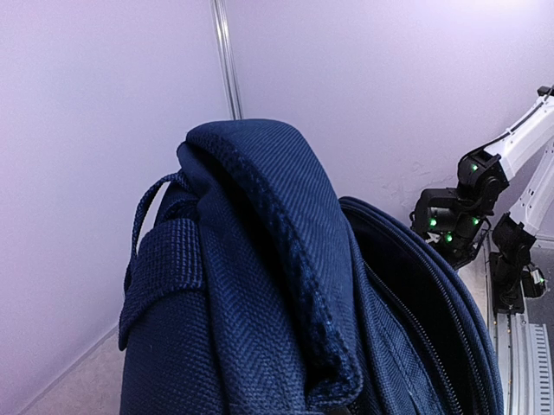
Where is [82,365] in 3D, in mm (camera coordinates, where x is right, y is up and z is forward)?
(-402, -324, 483)

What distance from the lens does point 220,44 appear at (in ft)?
2.665

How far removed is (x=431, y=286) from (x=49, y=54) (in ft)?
2.129

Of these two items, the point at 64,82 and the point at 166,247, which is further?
the point at 64,82

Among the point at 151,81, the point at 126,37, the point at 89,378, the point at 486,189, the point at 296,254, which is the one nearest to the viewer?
the point at 296,254

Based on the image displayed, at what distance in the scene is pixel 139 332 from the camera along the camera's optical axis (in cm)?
6.9

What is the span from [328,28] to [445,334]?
78.3cm

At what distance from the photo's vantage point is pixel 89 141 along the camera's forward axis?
0.522m

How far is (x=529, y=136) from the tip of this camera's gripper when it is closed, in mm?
510

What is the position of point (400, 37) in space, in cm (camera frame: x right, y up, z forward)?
(29.3, 40.8, 61.4)

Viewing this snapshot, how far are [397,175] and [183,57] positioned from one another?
648mm

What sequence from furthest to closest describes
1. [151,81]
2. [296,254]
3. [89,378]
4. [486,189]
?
1. [151,81]
2. [89,378]
3. [486,189]
4. [296,254]

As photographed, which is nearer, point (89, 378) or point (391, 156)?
point (89, 378)

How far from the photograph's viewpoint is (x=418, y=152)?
0.724 metres

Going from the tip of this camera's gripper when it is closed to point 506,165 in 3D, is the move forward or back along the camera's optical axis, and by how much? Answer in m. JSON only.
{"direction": "forward", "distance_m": 0.285}

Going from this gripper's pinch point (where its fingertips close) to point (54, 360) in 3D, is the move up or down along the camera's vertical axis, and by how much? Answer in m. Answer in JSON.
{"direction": "down", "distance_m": 0.264}

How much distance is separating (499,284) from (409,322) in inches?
23.97

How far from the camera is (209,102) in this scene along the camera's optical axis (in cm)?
81.7

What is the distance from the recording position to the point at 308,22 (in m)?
0.695

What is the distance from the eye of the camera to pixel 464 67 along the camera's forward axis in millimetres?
575

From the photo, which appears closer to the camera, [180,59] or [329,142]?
[180,59]

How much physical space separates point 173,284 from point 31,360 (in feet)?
2.074

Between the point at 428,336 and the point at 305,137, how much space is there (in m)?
0.807

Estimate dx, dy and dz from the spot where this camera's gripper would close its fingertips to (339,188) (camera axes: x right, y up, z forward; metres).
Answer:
(0.180, 0.107, 0.788)

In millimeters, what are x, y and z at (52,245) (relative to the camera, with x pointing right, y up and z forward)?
(-427, -72, 468)

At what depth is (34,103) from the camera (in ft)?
1.319

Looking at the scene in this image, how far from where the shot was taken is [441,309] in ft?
0.290
